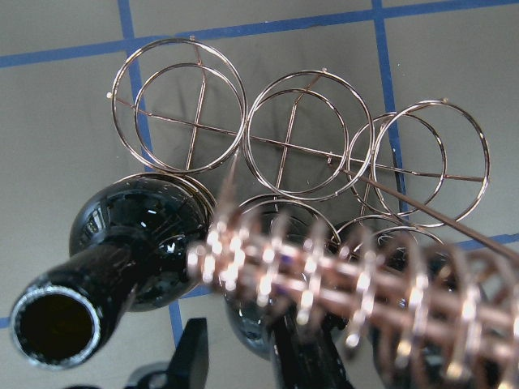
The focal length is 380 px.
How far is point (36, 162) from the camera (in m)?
0.34
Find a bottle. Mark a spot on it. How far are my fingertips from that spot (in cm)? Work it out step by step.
Where the fingertips would meet: pixel (288, 330), depth: about 16.0 cm
Bottle: pixel (132, 232), depth: about 16.0 cm
Ahead = object depth - fingertip depth = 16.0 - 16.0 = 0.0 cm
Right of the fingertips: about -6.6 cm
Down from the fingertips: about -4.1 cm
Distance = sqrt(ahead^2 + right^2 + down^2) = sqrt(0.0^2 + (-6.6)^2 + (-4.1)^2) = 7.8 cm
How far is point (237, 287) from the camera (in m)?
0.16
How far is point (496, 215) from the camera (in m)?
0.38
